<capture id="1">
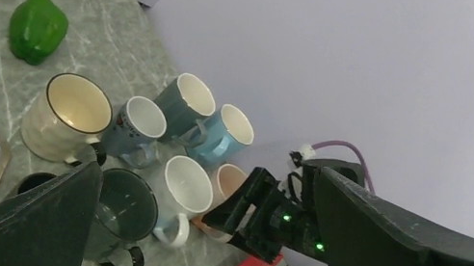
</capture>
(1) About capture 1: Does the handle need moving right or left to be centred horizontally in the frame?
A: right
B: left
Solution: A
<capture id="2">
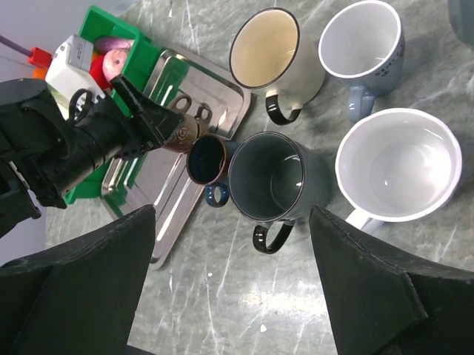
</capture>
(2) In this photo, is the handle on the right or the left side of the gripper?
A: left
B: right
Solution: B
